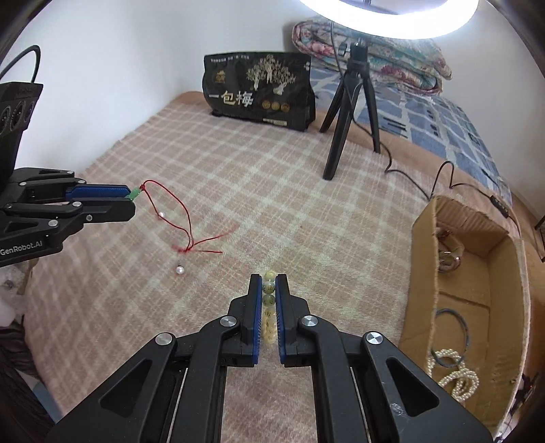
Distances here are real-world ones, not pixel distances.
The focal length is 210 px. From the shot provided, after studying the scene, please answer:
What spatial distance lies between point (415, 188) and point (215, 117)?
41.5 centimetres

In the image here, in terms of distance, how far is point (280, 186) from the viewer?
0.27 meters

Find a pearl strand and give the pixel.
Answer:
(456, 378)

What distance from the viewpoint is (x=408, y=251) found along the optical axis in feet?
0.68

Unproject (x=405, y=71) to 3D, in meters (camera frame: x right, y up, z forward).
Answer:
(0.593, 0.668, 0.564)

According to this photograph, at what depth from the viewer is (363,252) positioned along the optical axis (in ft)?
0.69

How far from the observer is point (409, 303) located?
0.544 feet

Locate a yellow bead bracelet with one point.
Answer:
[268,290]

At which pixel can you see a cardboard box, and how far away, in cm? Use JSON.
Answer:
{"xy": [422, 258], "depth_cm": 16.5}

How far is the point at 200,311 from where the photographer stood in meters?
0.18

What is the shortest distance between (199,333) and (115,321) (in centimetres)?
18.9

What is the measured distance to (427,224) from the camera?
173 millimetres

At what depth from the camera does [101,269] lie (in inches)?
8.15

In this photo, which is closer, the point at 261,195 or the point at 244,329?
the point at 244,329

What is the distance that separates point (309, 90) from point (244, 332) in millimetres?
362

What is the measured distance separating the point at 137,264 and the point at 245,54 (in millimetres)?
386

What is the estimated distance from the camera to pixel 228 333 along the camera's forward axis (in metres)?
0.07

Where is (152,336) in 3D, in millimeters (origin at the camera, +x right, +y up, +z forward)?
(-116, -110, 166)

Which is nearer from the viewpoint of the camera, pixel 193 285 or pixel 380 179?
pixel 193 285

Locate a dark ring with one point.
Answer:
[453, 337]

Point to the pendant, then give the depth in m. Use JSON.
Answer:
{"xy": [133, 193], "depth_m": 0.139}

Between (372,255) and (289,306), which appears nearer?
(289,306)
